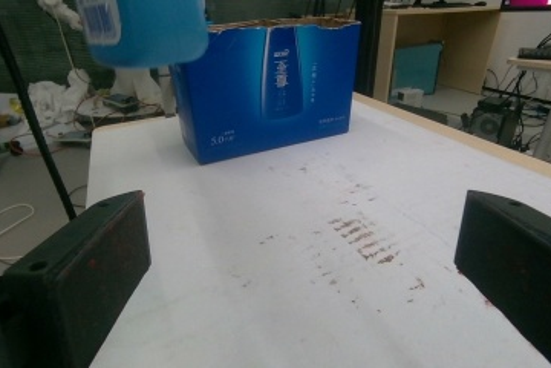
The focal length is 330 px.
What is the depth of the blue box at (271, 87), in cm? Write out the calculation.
Physical size ≈ 18.8 cm
Opposite edges: (261, 22), (281, 145)
Size in the image = sqrt((281 - 261)^2 + (145 - 22)^2) = 125 px
Depth = focal length * physical size / size in the image = 330 * 18.8 / 125 = 49.6 cm
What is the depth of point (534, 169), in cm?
46.5
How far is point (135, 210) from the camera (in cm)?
8.5
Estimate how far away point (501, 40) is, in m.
2.455
